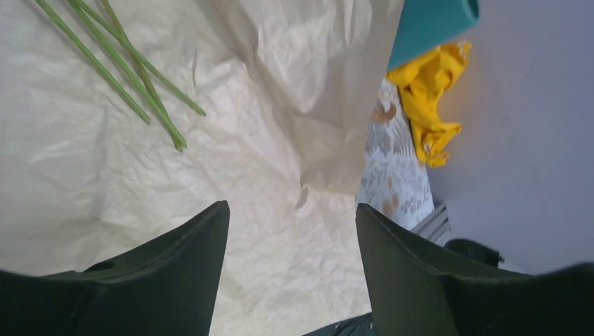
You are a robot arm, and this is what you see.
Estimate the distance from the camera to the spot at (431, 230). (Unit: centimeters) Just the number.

67.5

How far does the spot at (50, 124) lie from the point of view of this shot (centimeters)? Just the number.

20.5

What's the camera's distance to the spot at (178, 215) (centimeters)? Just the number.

26.5

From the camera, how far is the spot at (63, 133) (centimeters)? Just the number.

20.9

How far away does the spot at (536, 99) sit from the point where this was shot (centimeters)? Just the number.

61.9

